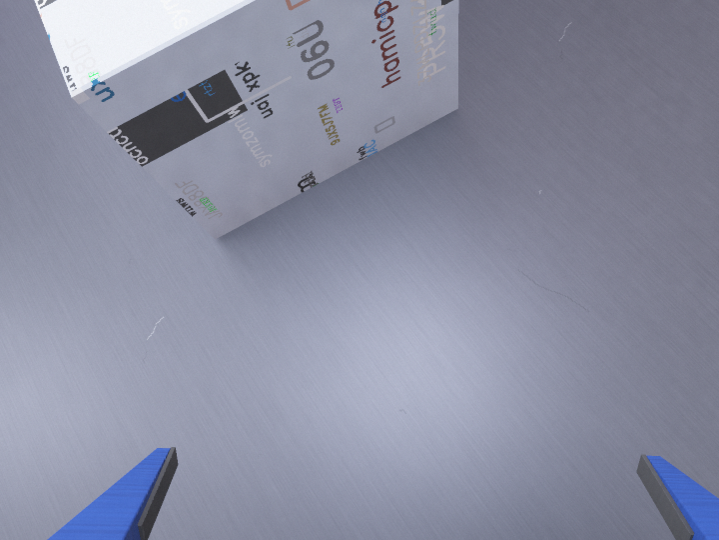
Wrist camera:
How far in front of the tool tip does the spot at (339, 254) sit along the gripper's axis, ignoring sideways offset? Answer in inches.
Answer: Roughly 3.8 inches.
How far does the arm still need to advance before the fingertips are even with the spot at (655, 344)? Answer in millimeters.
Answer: Roughly 60 millimeters.
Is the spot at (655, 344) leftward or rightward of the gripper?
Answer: Right.
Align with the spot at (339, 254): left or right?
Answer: Left.
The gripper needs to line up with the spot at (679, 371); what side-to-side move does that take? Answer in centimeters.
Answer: 9.1 centimeters to the right.
